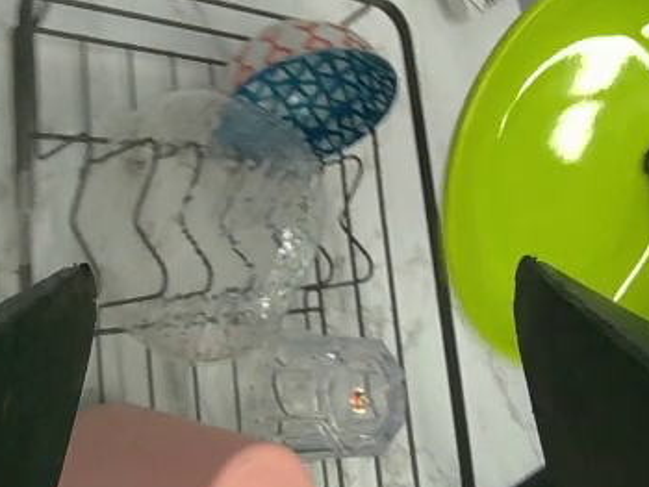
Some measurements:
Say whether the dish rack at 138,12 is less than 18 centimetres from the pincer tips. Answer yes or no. no
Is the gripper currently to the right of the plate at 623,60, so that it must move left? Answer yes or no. no
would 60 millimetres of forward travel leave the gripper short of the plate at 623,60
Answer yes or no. yes
